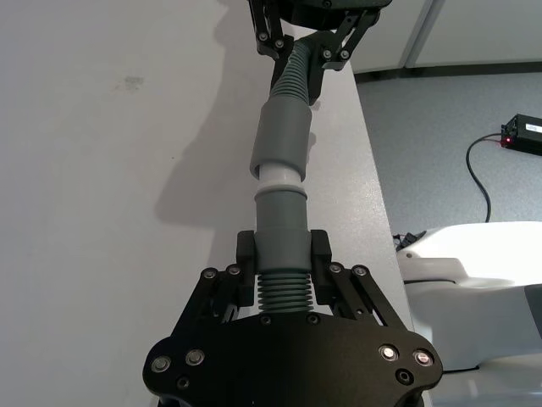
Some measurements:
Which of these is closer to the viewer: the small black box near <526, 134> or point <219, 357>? Closer: point <219, 357>
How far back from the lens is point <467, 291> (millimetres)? Around 530 millimetres.
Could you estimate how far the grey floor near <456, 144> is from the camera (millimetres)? 958 millimetres.
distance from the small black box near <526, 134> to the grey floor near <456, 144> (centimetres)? About 20.7 centimetres.
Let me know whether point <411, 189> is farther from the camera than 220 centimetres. No
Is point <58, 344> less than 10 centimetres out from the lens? No
